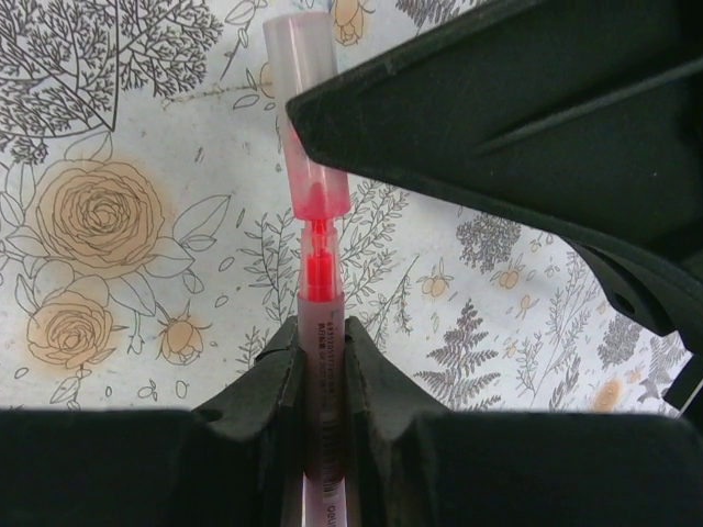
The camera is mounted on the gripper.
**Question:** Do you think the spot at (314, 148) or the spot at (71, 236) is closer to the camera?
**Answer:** the spot at (314, 148)

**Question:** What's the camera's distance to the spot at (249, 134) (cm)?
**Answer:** 17.5 cm

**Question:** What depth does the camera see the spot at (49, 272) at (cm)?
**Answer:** 15.0 cm

